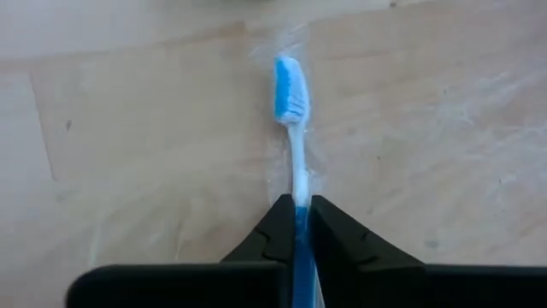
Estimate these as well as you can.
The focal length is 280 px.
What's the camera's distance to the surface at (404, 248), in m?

The surface at (404, 248) sits about 0.105 m away.

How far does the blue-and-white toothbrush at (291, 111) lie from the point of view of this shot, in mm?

It's about 108 mm away.

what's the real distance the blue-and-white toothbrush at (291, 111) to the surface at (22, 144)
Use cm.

About 9.3 cm apart.

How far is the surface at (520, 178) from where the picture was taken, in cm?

That's 12.2 cm.

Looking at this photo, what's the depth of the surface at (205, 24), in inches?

Roughly 4.6 in.

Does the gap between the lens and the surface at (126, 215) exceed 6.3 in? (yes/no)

No

